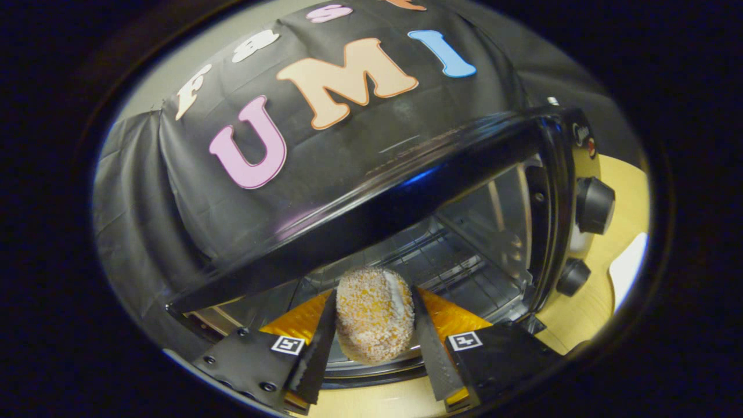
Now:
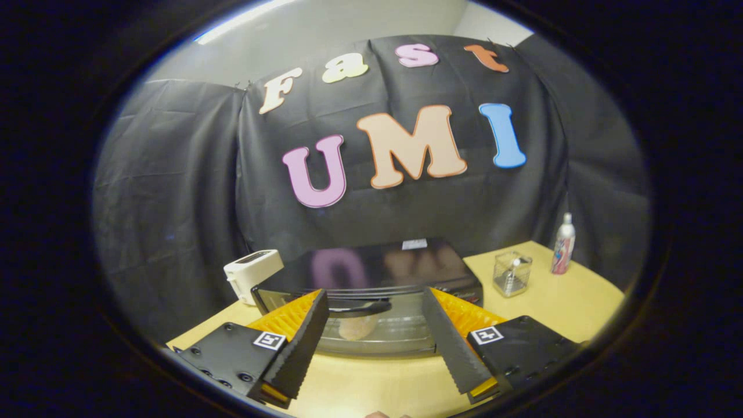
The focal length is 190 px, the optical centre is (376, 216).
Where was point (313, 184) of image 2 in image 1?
[249, 160]
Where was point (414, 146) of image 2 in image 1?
[350, 75]
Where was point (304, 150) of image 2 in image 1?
[228, 128]
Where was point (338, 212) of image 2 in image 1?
[288, 178]
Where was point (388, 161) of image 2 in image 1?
[325, 97]
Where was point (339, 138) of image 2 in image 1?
[261, 98]
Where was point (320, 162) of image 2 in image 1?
[249, 133]
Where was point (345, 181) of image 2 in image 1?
[282, 140]
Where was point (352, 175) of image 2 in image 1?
[288, 129]
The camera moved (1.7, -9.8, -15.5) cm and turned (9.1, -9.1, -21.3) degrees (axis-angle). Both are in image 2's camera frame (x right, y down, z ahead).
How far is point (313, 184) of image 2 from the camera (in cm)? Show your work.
In image 1: (249, 160)
Lens distortion: too large to triangulate
Estimated depth ≈ 72.4 cm
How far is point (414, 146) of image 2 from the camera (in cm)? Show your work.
In image 1: (350, 75)
Lens distortion: too large to triangulate
Estimated depth ≈ 61.7 cm
